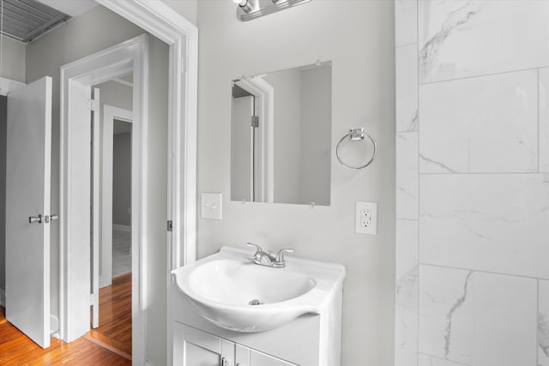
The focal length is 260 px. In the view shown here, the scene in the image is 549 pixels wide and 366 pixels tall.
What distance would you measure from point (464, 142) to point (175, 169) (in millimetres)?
1264

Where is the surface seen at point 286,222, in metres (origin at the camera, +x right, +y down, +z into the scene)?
(0.05, 0.18, 1.20)

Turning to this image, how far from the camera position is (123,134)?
5672 mm

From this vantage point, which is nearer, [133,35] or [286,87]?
[286,87]

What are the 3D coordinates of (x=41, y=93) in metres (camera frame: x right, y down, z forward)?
(-1.62, -0.63, 1.84)

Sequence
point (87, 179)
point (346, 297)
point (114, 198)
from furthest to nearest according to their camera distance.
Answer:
point (114, 198) > point (87, 179) > point (346, 297)

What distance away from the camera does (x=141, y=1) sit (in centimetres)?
113

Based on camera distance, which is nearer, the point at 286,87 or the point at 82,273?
the point at 286,87

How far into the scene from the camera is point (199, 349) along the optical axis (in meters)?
0.98

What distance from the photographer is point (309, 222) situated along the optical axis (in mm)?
1146

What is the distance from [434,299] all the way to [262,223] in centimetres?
72

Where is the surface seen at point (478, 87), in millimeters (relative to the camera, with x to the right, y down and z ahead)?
(642, -303, 835)

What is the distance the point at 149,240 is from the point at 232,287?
28.1 inches

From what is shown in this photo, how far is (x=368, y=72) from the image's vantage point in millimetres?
1026

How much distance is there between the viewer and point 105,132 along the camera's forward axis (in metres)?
2.79

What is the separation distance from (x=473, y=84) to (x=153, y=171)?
1545 millimetres

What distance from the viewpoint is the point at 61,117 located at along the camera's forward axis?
201cm

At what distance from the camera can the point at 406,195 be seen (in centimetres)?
93

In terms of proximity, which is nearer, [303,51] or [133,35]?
[303,51]

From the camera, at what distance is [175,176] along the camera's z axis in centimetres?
140

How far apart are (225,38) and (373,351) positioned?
1.57m

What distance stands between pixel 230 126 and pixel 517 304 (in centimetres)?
128

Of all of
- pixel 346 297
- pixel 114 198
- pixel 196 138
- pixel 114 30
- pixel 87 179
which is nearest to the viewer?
pixel 346 297
